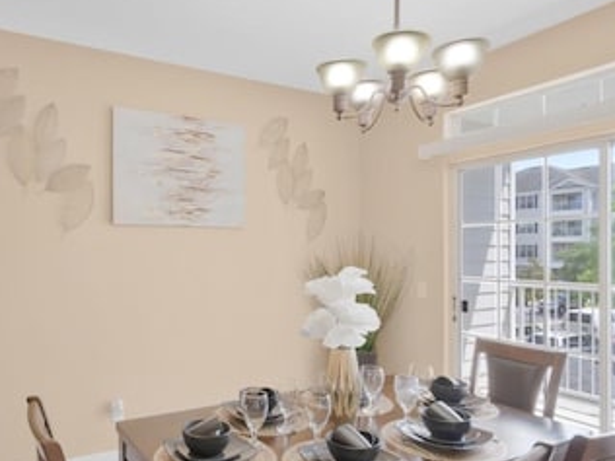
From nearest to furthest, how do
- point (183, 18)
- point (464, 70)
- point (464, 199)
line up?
1. point (464, 70)
2. point (183, 18)
3. point (464, 199)

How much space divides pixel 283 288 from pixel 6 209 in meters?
2.10

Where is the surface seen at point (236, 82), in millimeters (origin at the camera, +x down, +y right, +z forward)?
(-1099, -566, 3710)

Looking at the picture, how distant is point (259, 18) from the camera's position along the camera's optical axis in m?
2.87

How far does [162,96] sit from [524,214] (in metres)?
2.52

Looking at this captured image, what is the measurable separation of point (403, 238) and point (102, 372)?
2485 millimetres

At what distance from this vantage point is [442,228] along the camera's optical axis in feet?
12.5

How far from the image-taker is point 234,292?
3.65 m

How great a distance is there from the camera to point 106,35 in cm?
290

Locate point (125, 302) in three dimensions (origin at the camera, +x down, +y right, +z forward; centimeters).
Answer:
(48, -124, 312)

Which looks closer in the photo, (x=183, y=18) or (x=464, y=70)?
(x=464, y=70)

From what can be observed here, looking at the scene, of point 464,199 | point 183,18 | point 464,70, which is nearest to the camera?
point 464,70

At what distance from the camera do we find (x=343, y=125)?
4.38 metres

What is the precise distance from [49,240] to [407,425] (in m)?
2.28

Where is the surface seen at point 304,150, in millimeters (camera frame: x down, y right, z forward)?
(-640, -70, 4108)

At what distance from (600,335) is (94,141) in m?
3.21

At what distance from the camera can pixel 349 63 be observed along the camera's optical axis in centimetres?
205

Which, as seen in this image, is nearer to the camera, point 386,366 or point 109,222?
point 109,222

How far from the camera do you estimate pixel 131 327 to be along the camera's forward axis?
3.13 m

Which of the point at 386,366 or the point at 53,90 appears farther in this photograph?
the point at 386,366

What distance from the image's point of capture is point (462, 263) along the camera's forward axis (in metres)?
3.84

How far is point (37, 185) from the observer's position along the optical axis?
2788mm

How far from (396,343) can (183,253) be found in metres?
1.86
